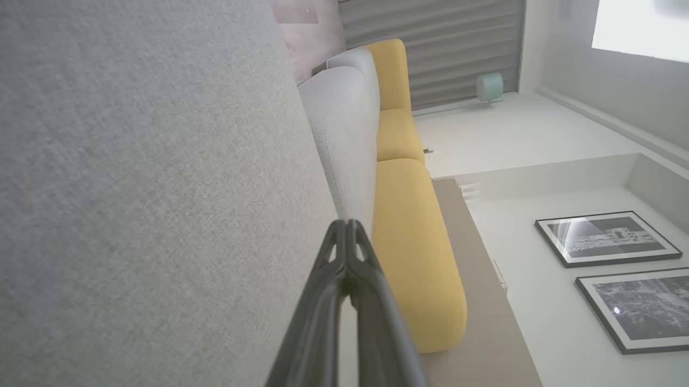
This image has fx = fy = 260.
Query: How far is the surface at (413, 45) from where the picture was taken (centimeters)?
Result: 326.2
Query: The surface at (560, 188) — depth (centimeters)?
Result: 200.1
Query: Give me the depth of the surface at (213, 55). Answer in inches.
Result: 7.5
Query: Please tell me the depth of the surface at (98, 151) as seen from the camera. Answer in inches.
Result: 4.4
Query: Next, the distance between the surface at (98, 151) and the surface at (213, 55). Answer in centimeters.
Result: 11.8
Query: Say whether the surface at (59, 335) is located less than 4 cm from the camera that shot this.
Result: no
